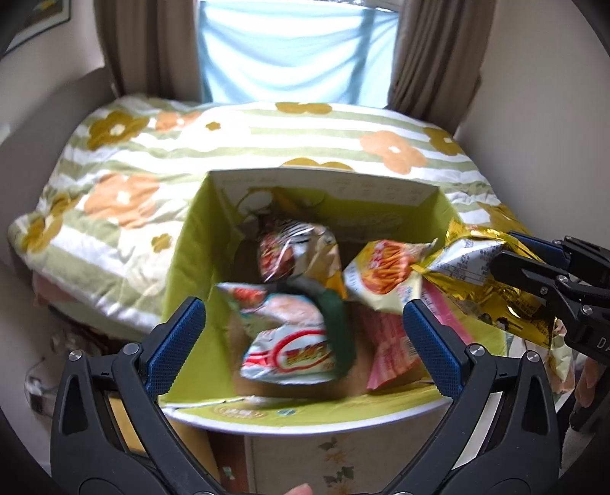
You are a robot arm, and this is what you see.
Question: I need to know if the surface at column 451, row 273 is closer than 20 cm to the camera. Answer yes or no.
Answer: Yes

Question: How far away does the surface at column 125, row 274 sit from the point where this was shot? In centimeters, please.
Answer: The camera is separated from the surface at column 125, row 274 by 44.5 cm.

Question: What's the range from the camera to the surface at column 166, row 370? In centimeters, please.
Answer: From where the picture was taken, the surface at column 166, row 370 is about 6.5 cm away.

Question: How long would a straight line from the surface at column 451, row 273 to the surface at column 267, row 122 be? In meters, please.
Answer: The surface at column 451, row 273 and the surface at column 267, row 122 are 0.916 m apart.

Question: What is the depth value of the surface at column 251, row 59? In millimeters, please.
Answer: The depth of the surface at column 251, row 59 is 1030 mm.

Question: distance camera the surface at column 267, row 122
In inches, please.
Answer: The surface at column 267, row 122 sits 34.8 in from the camera.

